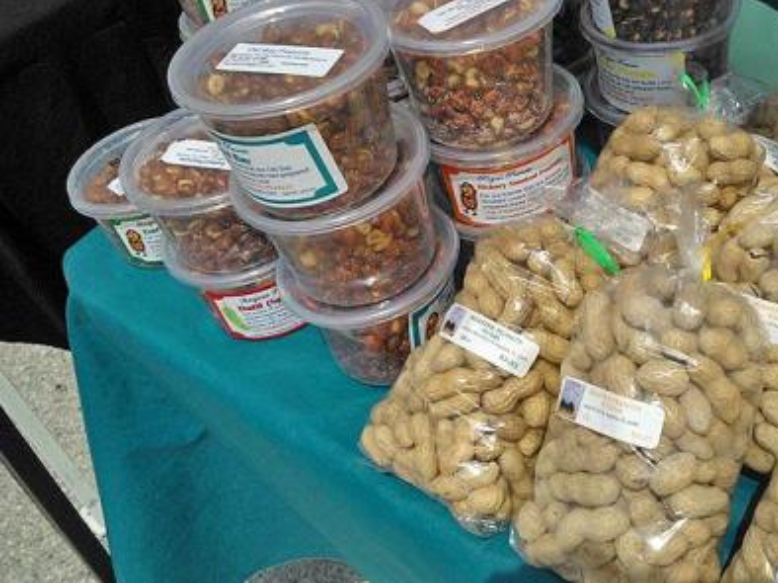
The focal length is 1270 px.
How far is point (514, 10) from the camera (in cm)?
74.2
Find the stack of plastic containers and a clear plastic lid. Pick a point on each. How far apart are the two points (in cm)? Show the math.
Stack of plastic containers: pixel (320, 161), depth ≈ 67.8 cm
Clear plastic lid: pixel (291, 28), depth ≈ 74.2 cm
Offset in the image plane ≈ 8.7 cm
Depth offset = 74.2 - 67.8 = 6.4 cm
Distance = √(offset in the image plane² + depth offset²) = √(8.7² + 6.4²) = 10.8 cm
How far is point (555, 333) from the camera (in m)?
0.705
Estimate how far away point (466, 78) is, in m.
0.734
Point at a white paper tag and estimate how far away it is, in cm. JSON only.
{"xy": [281, 60], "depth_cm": 69.8}
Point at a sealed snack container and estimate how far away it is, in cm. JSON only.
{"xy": [295, 99], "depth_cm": 66.1}
